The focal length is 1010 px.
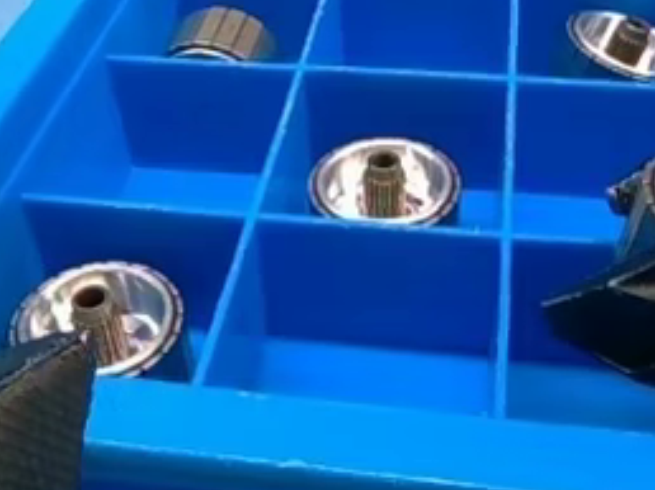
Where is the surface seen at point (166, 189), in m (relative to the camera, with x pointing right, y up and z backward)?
(-0.041, 0.014, -0.255)

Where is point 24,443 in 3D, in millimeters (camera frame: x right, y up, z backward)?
(-25, -17, -85)

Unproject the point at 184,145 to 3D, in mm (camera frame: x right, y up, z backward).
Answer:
(-36, 25, -254)

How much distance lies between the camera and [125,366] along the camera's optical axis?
17.5 cm

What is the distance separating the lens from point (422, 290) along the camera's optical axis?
0.20 meters

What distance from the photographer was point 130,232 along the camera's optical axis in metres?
0.20

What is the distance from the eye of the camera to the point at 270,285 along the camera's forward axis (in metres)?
0.20

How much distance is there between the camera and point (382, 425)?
0.13 m

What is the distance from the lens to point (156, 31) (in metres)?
0.27

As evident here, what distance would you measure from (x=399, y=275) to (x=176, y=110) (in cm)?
8.0

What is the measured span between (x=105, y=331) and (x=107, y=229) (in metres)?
0.03

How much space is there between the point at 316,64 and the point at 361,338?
0.251ft

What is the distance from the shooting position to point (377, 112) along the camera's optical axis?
9.36 inches

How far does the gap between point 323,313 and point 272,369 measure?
0.62 inches

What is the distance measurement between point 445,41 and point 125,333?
0.14 meters

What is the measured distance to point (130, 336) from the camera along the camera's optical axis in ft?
0.60

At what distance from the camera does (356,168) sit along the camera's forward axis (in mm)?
222
